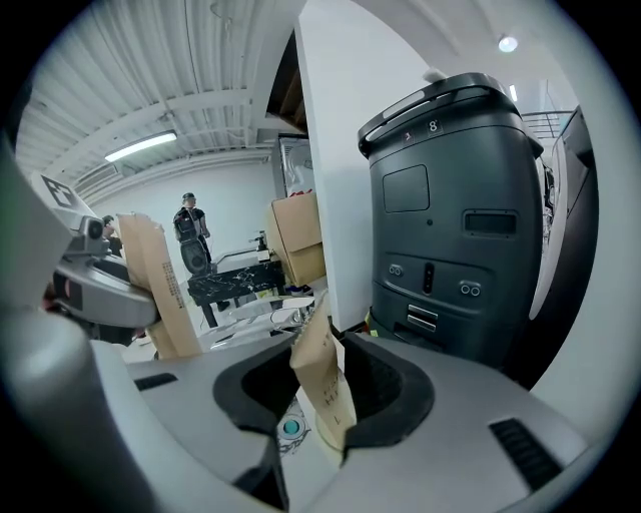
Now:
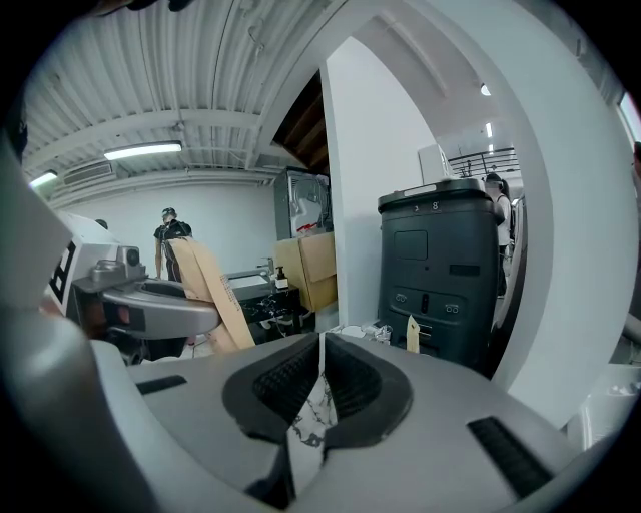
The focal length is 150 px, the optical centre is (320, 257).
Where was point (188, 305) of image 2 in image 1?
moved
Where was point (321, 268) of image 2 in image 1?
[301, 234]
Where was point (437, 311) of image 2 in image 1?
[447, 291]
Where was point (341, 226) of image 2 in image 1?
[321, 184]
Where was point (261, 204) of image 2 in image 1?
[268, 182]
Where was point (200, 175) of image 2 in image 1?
[202, 160]
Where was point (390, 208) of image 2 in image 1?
[376, 147]
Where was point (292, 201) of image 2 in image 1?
[287, 170]
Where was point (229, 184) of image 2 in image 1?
[233, 165]
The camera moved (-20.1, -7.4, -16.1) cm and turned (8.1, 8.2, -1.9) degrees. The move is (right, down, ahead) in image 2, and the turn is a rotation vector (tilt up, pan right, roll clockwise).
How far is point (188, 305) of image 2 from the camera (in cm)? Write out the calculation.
In image 1: it moved, so can't triangulate
Estimated depth ≈ 9.6 cm
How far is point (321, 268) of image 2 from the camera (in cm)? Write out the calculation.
In image 1: (301, 234)
Lens distortion: small
With the camera's turn undone = (301, 234) rotated by (-8.1, -8.2, 1.9) degrees = (279, 254)
Shift in x = 279 - 321 = -42 px
Pixels from centre = 279 - 320 = -41 px
Depth = (focal length × move right - pixels from centre × move ahead) / shift = (150 × (-20.1) - (-41) × (-16.1)) / (-42) = (-3015 - 660.1) / (-42) = -3675.1 / (-42) = 87.5 cm
